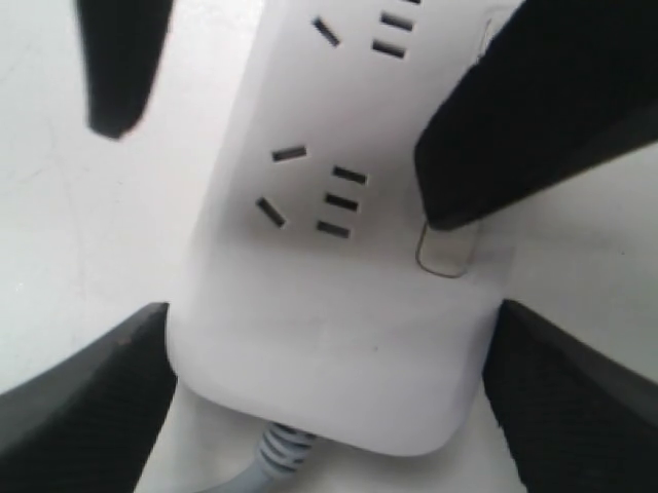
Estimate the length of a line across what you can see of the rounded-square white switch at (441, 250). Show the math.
True size ≈ 1.3 cm
Opposite edges: (416, 250), (475, 250)
Apparent size = 475 - 416 = 59 px
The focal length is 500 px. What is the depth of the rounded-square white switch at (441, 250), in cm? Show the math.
Depth = focal length × true size / apparent size = 500 × 1.3 / 59 = 11.0 cm
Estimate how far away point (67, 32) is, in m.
0.140
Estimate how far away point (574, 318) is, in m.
0.143
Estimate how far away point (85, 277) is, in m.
0.138
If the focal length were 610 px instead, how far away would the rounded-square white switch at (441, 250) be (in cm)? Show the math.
Depth = focal length × true size / apparent size = 610 × 1.3 / 59 = 13.4 cm
